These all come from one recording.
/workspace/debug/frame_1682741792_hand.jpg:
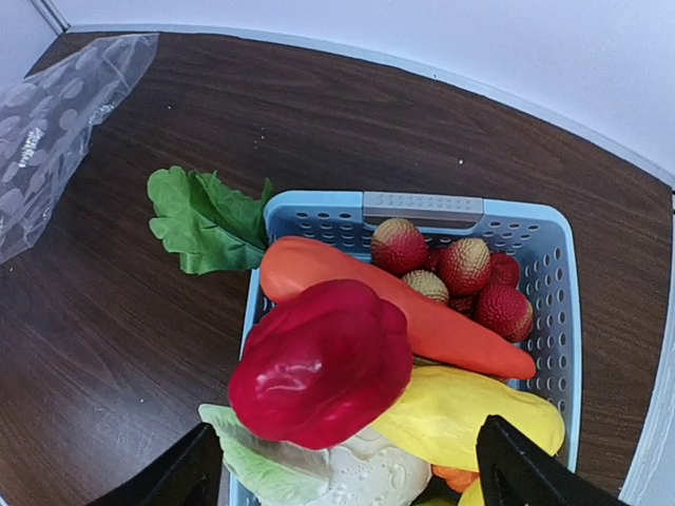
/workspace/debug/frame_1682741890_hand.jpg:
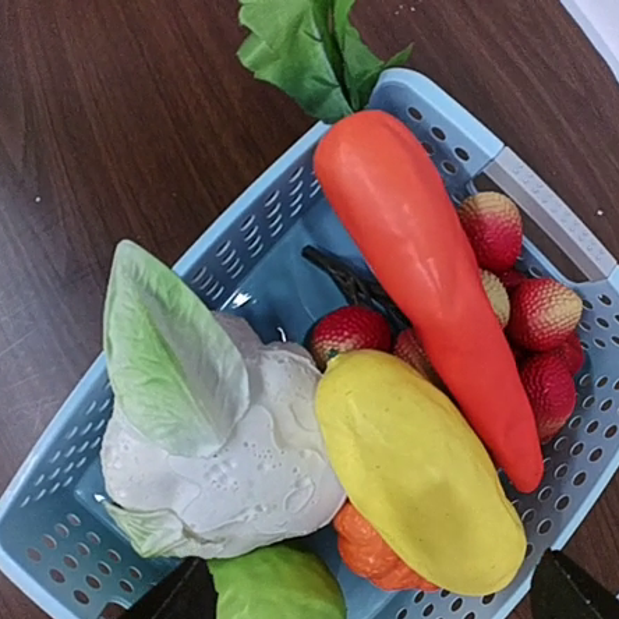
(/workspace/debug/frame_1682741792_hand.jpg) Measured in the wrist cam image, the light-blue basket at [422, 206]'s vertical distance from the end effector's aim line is 2.4 cm up.
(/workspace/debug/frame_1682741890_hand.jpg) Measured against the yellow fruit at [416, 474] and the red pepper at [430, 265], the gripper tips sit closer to the yellow fruit.
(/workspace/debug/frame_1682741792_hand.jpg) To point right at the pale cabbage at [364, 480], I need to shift 1.1 cm to the right and 10.8 cm down.
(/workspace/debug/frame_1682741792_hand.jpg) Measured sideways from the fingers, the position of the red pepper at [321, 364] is 1.0 cm to the left.
